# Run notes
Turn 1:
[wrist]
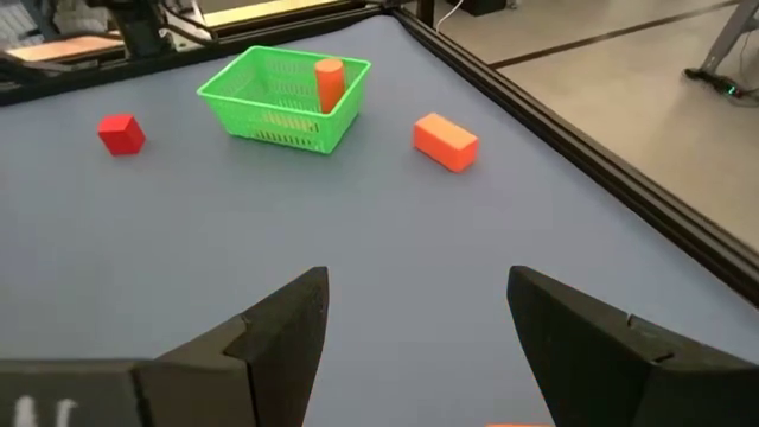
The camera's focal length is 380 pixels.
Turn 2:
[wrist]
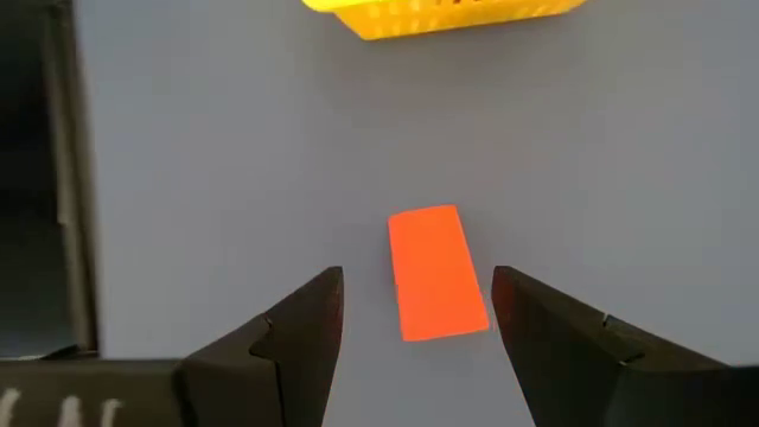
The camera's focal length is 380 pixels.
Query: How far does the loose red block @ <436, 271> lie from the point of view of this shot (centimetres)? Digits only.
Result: 13.8
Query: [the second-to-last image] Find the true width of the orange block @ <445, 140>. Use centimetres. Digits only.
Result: 4.1
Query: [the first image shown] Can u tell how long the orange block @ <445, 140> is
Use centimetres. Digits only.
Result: 6.8
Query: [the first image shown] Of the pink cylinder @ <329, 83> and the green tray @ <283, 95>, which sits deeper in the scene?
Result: green tray
